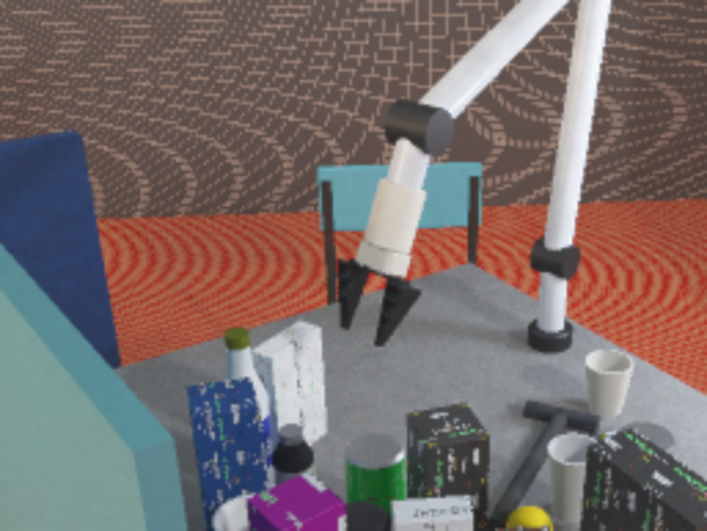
- Need the closer of the surface at 463,185 and the surface at 359,356 to the camera.
- The surface at 359,356.
- The surface at 568,496 — depth? No need to be exact. Spell it out.
- One hundred twenty-four centimetres.
- How far are the surface at 543,295 and the surface at 463,185 from each other? No need to be exact. Spell it out.
- One hundred seven centimetres.
- How far does the camera sit from the surface at 543,295? No need to be exact. Spell it out.
- One hundred sixty-three centimetres.
- Let me know the depth of the surface at 510,491. No need to be exact. Spell it out.
- One hundred twenty-nine centimetres.
